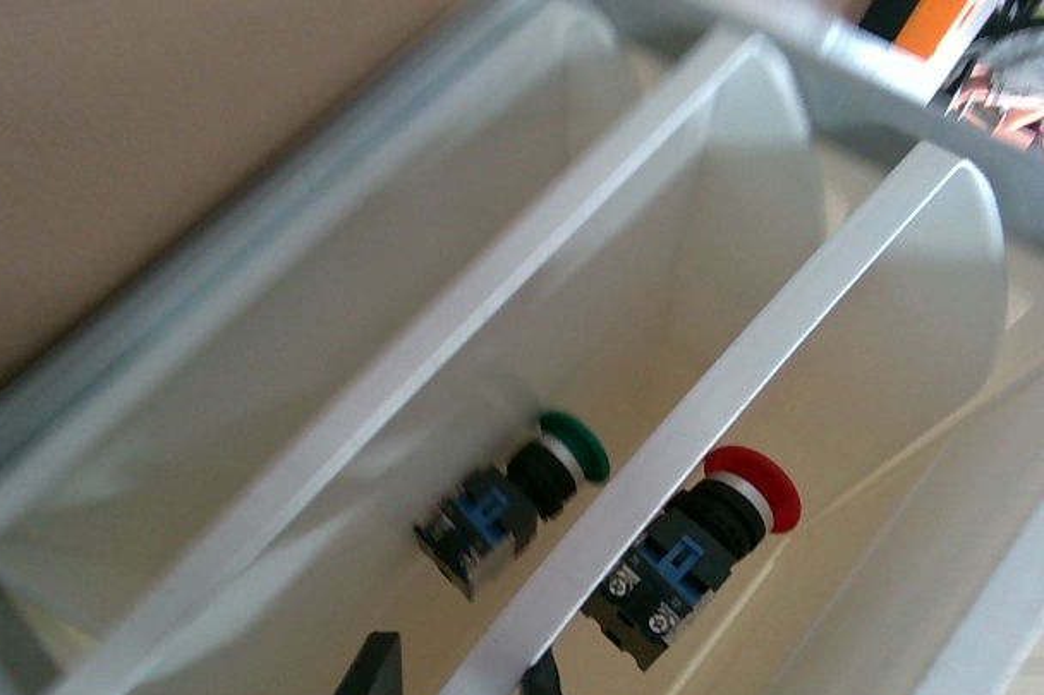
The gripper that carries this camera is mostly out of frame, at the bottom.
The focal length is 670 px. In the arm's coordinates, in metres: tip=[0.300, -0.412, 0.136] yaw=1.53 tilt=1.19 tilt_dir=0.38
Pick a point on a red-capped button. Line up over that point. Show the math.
Red-capped button: pixel (713, 543)
Where the gripper would land: (313, 520)
Error right in the picture ≈ 0.091 m
Error up in the picture ≈ -0.051 m
Picture right, in the arm's axes = (cos(yaw), sin(yaw)) = (cos(1.53), sin(1.53)) = (0.041, 0.999)
Picture up, in the arm's axes = (-sin(yaw), cos(yaw)) = (-0.999, 0.041)
Move = error right × picture right + error up × picture up = 0.091 × (0.041, 0.999) + (-0.051) × (-0.999, 0.041) = (0.055, 0.089) m
New position = tip + move = (0.300, -0.412) + (0.055, 0.089) = (0.355, -0.323) m
Length of the move = √(0.055² + 0.089²) = 0.105 m
Already lined up (within 0.02 m)? 0.105 ≥ 0.02, so no
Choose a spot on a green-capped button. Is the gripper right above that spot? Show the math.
Green-capped button: pixel (521, 496)
Where the gripper would land: (313, 520)
Error right in the picture ≈ 0.063 m
Error up in the picture ≈ -0.066 m (measured parallel to the ground, though from here the point appears above the landing spot)
Picture right, in the arm's axes = (cos(yaw), sin(yaw)) = (cos(1.53), sin(1.53)) = (0.041, 0.999)
Picture up, in the arm's axes = (-sin(yaw), cos(yaw)) = (-0.999, 0.041)
Move = error right × picture right + error up × picture up = 0.063 × (0.041, 0.999) + (-0.066) × (-0.999, 0.041) = (0.069, 0.060) m
New position = tip + move = (0.300, -0.412) + (0.069, 0.060) = (0.369, -0.352) m
Length of the move = √(0.069² + 0.060²) = 0.091 m
Lined up (within 0.02 m)? 0.091 ≥ 0.02, so no
